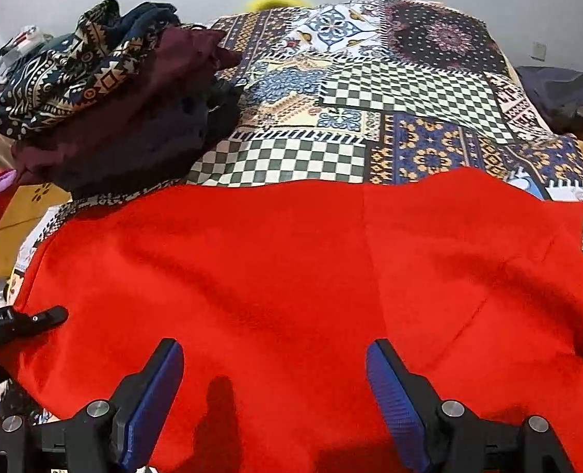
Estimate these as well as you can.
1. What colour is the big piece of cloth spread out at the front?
Bright red
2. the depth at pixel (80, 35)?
approx. 195 millimetres
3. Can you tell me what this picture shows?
A large red cloth is spread over a surface with a patchwork-patterned cover, with a pile of dark and patterned fabrics at the upper left and gripper parts along the bottom edge.
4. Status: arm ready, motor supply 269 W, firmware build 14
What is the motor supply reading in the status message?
The motor supply reading is 269 W.
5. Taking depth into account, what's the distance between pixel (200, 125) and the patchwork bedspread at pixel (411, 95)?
approx. 288 millimetres
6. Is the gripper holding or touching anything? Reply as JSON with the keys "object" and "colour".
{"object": "cloth", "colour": "red"}
